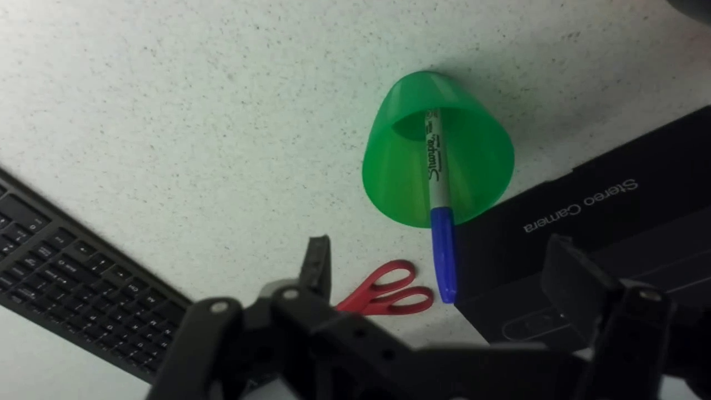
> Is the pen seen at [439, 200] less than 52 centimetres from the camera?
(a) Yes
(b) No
(a)
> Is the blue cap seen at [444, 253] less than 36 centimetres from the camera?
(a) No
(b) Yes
(b)
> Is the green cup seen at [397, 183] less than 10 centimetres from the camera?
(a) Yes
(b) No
(b)
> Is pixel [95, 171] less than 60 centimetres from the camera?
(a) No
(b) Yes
(b)
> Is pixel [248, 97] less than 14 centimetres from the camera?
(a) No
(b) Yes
(a)
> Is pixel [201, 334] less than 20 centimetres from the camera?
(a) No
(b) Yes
(b)
